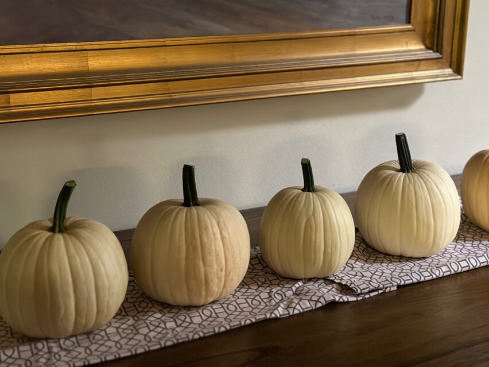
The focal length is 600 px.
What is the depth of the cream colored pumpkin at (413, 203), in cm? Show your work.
Edges: (402, 132), (402, 257)
Physical span: about 17.8 cm
Span in the image = 257 - 132 = 125 px
Depth = focal length * physical span / span in the image = 600 * 17.8 / 125 = 85.4 cm
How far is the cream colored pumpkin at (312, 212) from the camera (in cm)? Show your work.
Edges: (307, 158), (307, 278)
Physical span: about 15.8 cm
Span in the image = 278 - 158 = 120 px
Depth = focal length * physical span / span in the image = 600 * 15.8 / 120 = 79.0 cm
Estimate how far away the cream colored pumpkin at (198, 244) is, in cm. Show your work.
Edges: (229, 204), (151, 298)
Physical span: about 14.9 cm
Span in the image = sqrt((229 - 151)^2 + (298 - 204)^2) = 122 px
Depth = focal length * physical span / span in the image = 600 * 14.9 / 122 = 73.3 cm
